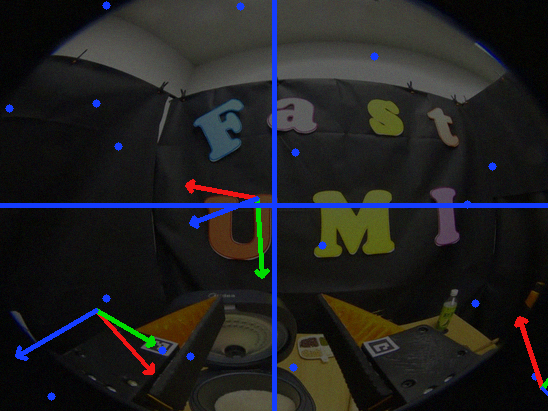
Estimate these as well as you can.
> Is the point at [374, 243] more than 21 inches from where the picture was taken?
yes
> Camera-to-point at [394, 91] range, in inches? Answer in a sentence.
That's 29.9 inches.
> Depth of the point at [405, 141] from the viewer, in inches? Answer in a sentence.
It's roughly 28.9 inches from the lens.
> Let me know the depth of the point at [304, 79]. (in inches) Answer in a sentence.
It's 32.6 inches away.
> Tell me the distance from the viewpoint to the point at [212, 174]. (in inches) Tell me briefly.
32.7 inches, roughly.
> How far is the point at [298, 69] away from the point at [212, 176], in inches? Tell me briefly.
Somewhere around 34.7 inches.
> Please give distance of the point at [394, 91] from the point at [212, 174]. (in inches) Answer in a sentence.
My estimate is 43.4 inches.
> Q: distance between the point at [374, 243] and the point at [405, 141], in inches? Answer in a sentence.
They're about 22.5 inches apart.
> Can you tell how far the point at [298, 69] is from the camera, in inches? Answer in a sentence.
I'd estimate 35.2 inches.
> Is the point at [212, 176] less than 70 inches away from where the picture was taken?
yes
